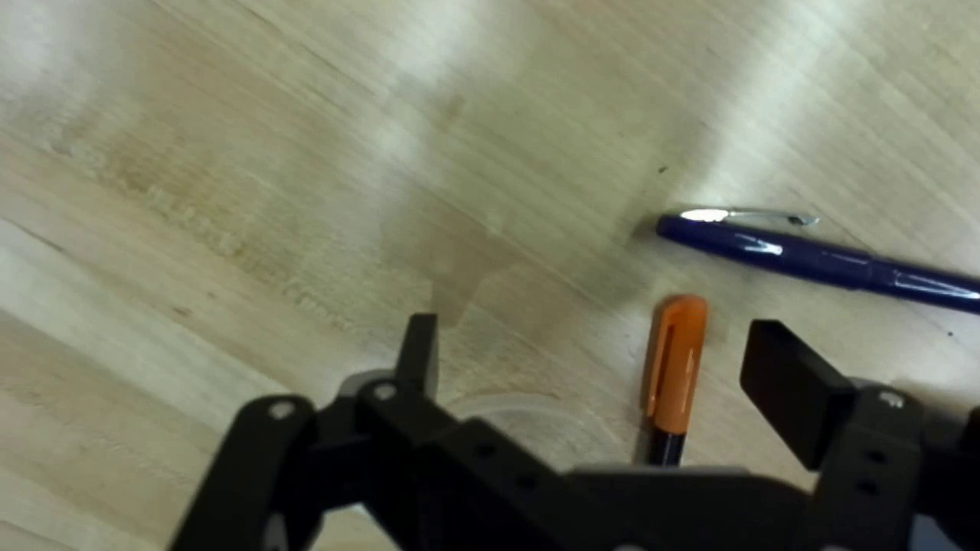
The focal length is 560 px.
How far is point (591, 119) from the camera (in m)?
0.156
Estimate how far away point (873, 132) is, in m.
0.157
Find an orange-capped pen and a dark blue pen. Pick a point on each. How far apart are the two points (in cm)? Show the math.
Orange-capped pen: pixel (677, 368), depth ≈ 17.0 cm
Dark blue pen: pixel (828, 264), depth ≈ 15.6 cm
Offset in the image plane ≈ 4.8 cm
Depth offset = 17.0 − 15.6 = 1.4 cm
Straight-line distance = √(offset in the image plane² + depth offset²) = √(4.8² + 1.4²) = 5.0 cm
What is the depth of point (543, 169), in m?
0.159
